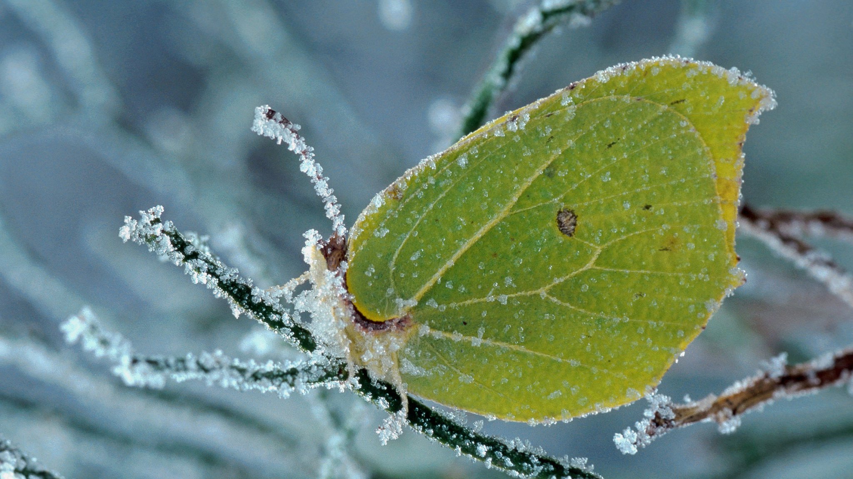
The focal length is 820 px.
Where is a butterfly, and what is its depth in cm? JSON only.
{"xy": [554, 244], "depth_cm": 5.5}
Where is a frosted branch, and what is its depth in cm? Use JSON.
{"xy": [336, 368], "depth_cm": 5.4}
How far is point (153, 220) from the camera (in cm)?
5.0
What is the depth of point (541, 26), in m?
0.07
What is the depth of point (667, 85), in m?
0.05
